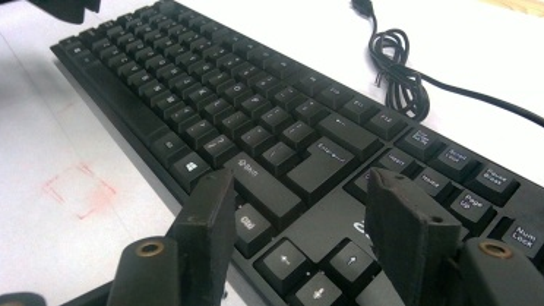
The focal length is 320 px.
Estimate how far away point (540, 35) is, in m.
0.27
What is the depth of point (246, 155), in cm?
16.9
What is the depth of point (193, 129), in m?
0.18
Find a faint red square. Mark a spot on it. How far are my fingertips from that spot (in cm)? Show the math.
Where the fingertips would meet: at (298, 193), depth: about 11.2 cm
Faint red square: at (79, 191), depth: about 18.7 cm
Ahead = object depth - fingertip depth = 18.7 - 11.2 = 7.5 cm
Right of the fingertips: about -12.3 cm
Down from the fingertips: about 0.3 cm
Straight-line distance = sqrt(ahead^2 + right^2 + down^2) = sqrt(7.5^2 + (-12.3)^2 + 0.3^2) = 14.4 cm
